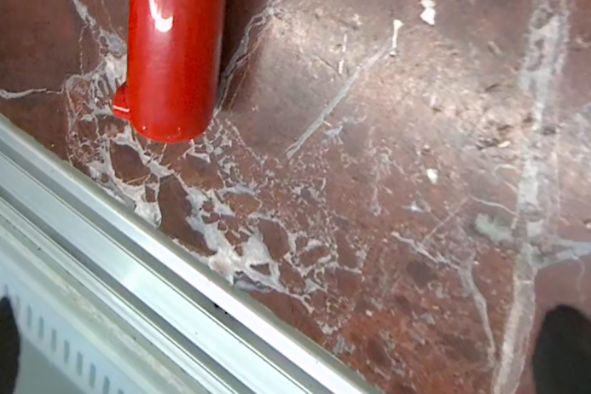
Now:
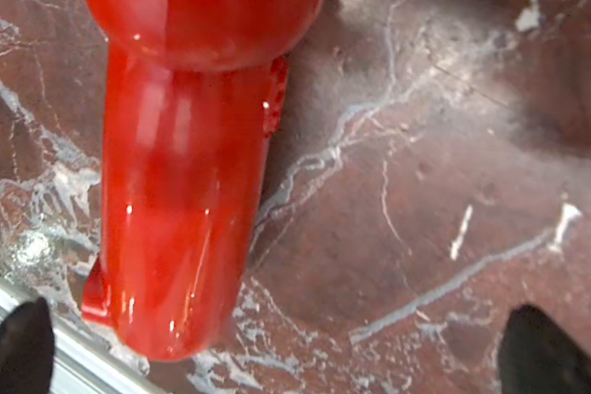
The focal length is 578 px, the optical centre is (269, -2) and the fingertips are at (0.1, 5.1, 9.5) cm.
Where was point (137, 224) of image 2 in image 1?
[148, 28]
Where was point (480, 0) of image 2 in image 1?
out of view
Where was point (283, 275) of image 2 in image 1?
[245, 110]
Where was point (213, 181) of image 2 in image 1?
out of view
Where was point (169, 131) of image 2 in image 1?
out of view
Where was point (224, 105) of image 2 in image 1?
out of view
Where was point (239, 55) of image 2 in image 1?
out of view
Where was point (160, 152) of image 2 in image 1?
out of view
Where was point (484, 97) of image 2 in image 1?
out of view
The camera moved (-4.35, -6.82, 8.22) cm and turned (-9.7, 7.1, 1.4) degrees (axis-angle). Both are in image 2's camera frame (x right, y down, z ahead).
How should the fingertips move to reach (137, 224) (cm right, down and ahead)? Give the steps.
Same point in image 1: (148, 28)
Lens distortion: small
Without the rotation = (148, 28) rotated by (9.7, -7.1, -1.4) degrees = (69, -67)
Parallax in y = -67 − 224 = -291 px
Pixels from centre = -67 − (-2) = -65 px
Depth = (focal length × move down − pixels from centre × move ahead) / parallax = (578 × (-6.82) − (-65) × 8.22) / (-291) = (-3941.96 − (-534.3)) / (-291) = -3407.66 / (-291) = 11.7 cm
Right of the camera ≈ -2.7 cm
Down from the camera ≈ 4.3 cm
From the fingertips = (right, down, depth) − fingertips = (-2.7, 4.3, 11.7) − (0.1, 5.1, 9.5) = (-2.8, -0.8, 2.2) cm
Between the fingers? no
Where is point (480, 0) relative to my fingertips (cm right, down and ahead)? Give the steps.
Same point in image 1: out of view, so can't triangulate
Estimated depth ≈ 11.3 cm
Right of the camera = (x − centre x) × depth / focal length = (480 − 269) × 11.3 / 578 = 4.1 cm
Down from the camera = (y − centre y) × depth / focal length = (0 − (-2)) × 11.3 / 578 = 0.0 cm
From the fingertips = (right, down, depth) − fingertips = (4.1, 0.0, 11.3) − (0.1, 5.1, 9.5) = (4.0, -5.1, 1.8) cm
Between the fingers? no
